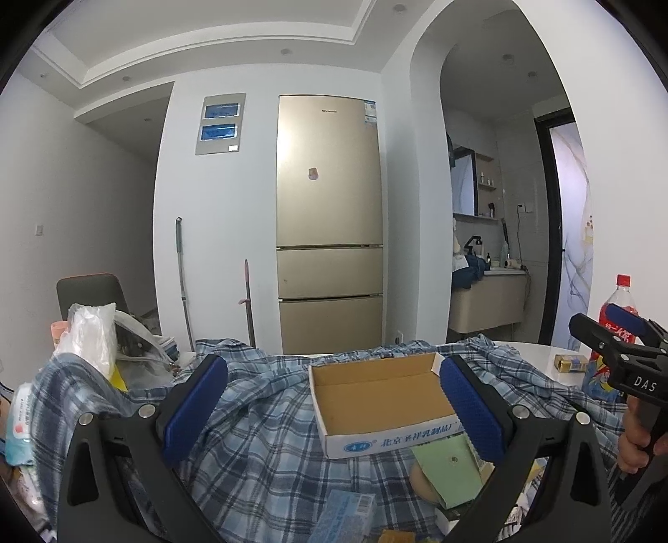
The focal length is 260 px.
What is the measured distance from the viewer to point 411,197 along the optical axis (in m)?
1.460

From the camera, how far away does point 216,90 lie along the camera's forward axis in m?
1.395

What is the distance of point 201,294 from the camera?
5.264ft

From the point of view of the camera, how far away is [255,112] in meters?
1.495

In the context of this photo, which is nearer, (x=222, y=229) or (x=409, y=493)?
(x=409, y=493)

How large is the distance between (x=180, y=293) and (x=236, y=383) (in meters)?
1.504

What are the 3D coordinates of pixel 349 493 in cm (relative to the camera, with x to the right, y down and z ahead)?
(1.4, 18.7, 17.0)

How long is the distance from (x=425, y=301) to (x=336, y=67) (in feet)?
6.351

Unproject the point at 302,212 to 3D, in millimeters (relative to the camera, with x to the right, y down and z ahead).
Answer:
(-147, -327, 1175)

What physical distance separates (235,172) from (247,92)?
678 millimetres

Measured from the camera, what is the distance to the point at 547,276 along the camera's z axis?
1.555 metres

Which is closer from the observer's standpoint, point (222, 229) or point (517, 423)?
point (517, 423)

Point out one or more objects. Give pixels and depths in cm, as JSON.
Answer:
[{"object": "blue plaid shirt", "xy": [259, 422], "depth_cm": 29.4}]

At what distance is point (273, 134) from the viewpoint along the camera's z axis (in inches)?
61.05

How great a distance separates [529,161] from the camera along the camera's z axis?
62.05 inches

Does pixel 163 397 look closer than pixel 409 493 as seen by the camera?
No

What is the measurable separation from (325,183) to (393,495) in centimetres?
120.8

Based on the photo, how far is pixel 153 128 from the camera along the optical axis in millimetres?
2026
